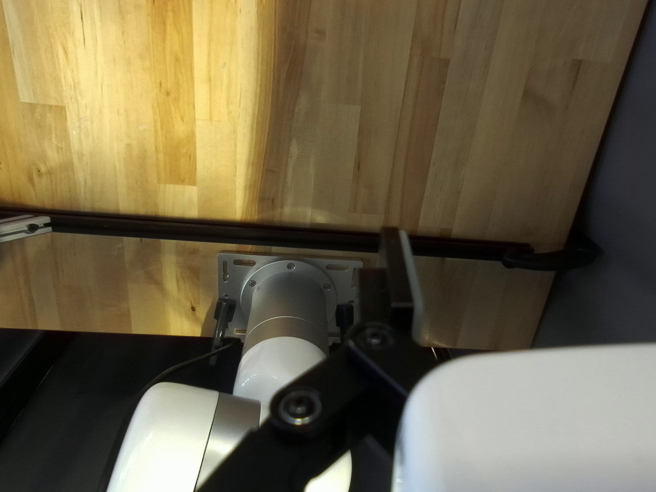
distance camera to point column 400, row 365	9 centimeters
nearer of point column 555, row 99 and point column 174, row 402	point column 174, row 402
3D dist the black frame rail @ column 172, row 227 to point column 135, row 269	9 centimeters
